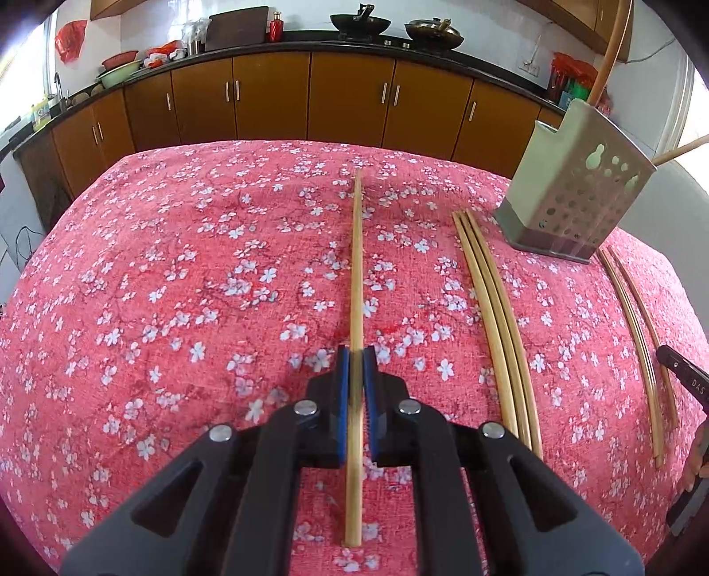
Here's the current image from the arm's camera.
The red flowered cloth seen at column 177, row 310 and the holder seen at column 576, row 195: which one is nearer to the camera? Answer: The red flowered cloth
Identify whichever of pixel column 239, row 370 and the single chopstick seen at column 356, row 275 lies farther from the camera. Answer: The single chopstick seen at column 356, row 275
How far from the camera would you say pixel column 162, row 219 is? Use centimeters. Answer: 17.9 cm
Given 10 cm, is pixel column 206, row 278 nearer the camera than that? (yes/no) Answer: No
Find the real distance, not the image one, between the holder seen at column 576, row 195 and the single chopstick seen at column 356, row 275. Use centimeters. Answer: 19.5 cm
